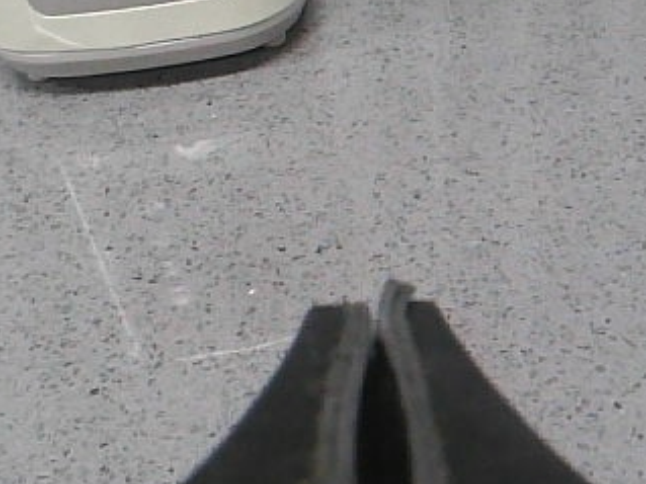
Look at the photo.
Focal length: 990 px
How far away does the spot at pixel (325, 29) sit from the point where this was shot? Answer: It's about 46.4 cm away.
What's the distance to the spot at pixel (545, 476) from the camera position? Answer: 8.1 cm.
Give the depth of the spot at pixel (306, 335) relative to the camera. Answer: Its depth is about 11.3 cm.
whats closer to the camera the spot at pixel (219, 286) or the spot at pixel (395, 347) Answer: I'd say the spot at pixel (395, 347).
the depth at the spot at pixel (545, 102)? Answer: Around 40.4 cm.
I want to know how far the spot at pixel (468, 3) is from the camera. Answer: Its depth is about 46.7 cm.
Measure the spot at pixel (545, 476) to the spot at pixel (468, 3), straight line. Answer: Approximately 41.2 cm.
